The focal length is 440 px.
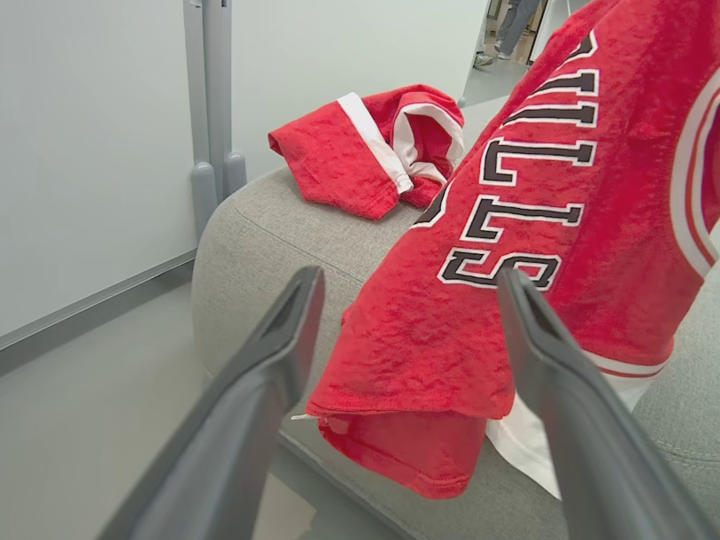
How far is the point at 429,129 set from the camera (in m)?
0.403

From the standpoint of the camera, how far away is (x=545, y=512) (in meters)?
0.306

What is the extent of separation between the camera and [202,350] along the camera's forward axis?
51.8cm

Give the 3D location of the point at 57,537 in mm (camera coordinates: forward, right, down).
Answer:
(469, -317, 282)

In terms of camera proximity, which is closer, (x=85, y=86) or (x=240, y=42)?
(x=85, y=86)

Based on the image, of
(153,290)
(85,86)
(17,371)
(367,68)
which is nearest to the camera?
(85,86)

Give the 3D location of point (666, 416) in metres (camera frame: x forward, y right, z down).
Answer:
(0.284, 0.215, 0.104)

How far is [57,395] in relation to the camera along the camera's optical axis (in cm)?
60.0

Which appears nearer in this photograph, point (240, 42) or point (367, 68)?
point (240, 42)

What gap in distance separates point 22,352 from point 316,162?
54.3cm

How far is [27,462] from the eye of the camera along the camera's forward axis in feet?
1.728

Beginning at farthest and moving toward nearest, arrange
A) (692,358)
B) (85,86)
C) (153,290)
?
1. (153,290)
2. (85,86)
3. (692,358)

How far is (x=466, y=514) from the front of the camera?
349mm

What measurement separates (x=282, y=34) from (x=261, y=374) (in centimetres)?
77.3

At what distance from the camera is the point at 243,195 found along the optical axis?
0.465 meters

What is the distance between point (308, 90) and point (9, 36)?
1.573 ft

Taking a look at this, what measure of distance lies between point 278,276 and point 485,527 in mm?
276

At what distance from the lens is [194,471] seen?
0.062 m

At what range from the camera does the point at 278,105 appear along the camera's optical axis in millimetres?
793

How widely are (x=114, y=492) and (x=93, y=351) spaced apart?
0.235 meters

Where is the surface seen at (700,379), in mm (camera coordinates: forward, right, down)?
(302, 257, 83)

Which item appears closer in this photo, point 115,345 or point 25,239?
point 25,239

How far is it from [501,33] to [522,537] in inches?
138.45
